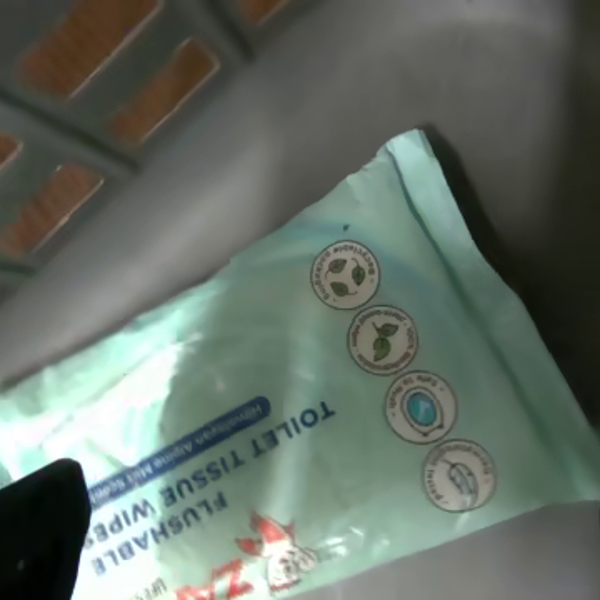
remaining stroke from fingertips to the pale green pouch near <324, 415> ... 17 mm.
